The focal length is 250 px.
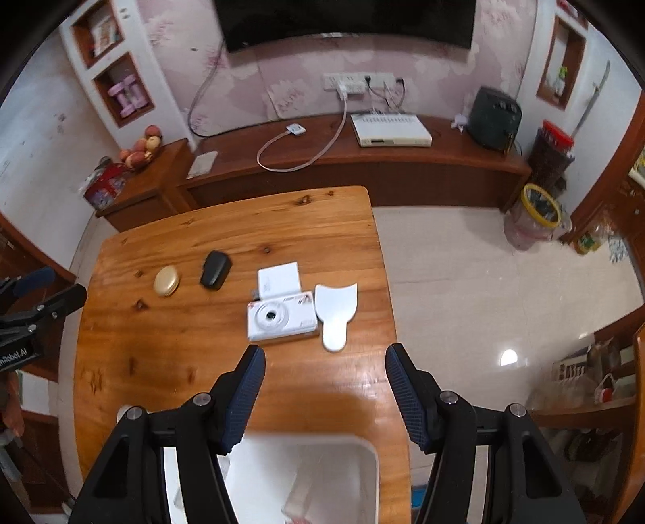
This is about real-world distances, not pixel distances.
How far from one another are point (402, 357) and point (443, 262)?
3.424 ft

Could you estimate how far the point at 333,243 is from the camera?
13.99 inches

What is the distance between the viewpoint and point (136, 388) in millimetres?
279

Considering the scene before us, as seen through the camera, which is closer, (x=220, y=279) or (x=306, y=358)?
(x=306, y=358)

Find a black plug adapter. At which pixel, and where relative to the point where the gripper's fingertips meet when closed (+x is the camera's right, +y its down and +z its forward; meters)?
(214, 268), offset (-0.159, -0.060, 0.199)

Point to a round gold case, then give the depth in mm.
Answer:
(166,281), 336 mm

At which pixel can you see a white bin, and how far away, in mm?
[291,472], 229 mm

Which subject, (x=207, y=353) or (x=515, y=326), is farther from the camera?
(x=515, y=326)

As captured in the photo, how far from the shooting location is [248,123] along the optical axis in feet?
3.347

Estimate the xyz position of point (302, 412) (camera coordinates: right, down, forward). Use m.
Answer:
(-0.027, 0.148, 0.263)

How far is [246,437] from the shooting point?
25.0 cm

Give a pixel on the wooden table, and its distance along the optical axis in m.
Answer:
(169, 350), 0.303 m

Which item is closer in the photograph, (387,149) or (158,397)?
(158,397)

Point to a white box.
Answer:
(278, 279)

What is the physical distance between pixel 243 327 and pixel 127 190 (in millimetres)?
1024

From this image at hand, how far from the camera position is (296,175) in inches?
36.62

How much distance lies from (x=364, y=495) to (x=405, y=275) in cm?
89.8

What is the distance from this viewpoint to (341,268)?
33.8 centimetres

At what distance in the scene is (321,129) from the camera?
37.16 inches

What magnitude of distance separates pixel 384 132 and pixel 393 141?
0.058 meters

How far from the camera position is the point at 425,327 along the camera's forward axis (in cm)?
90.6

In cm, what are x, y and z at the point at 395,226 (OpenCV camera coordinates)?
(32.3, -27.2, 111.0)
